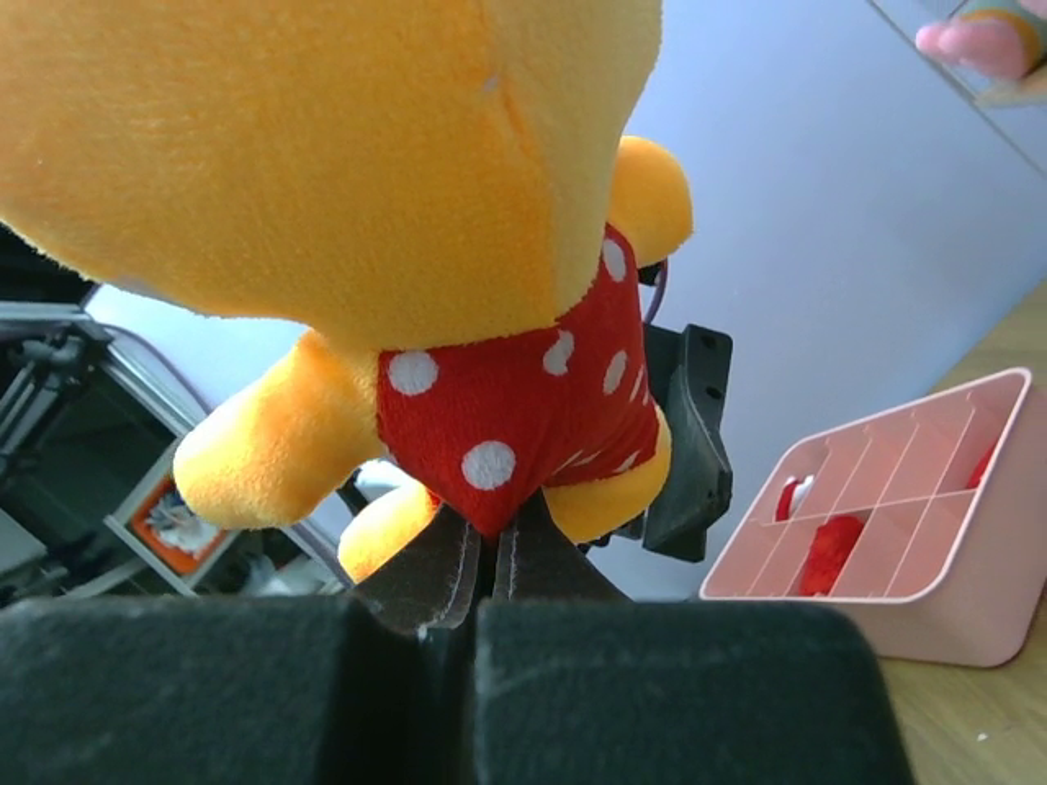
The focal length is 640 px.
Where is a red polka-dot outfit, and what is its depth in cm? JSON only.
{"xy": [493, 421], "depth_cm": 9.9}
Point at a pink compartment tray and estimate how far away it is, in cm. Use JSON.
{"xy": [943, 473], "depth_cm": 52.4}
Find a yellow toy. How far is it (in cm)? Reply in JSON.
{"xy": [409, 179], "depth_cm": 7.4}
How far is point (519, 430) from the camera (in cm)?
10.1
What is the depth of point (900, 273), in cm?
81.4
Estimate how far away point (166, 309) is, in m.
0.891
